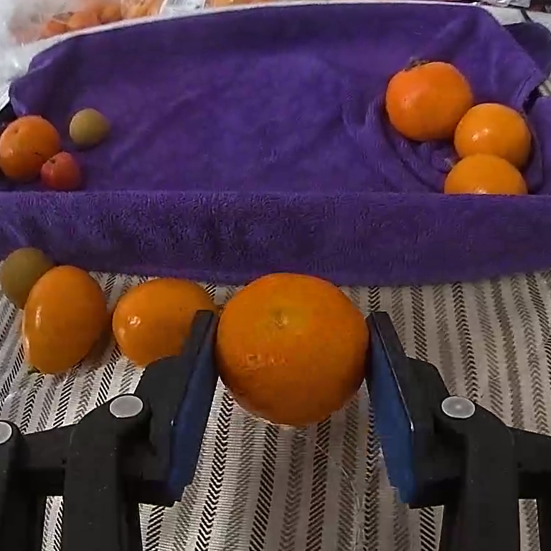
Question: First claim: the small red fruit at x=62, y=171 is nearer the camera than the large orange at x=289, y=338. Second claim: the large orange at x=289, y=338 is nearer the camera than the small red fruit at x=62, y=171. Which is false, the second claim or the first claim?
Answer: The first claim

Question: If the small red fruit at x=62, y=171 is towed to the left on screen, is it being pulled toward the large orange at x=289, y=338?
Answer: No

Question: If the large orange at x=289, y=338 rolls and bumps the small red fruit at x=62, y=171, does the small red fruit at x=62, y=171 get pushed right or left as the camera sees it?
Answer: Left

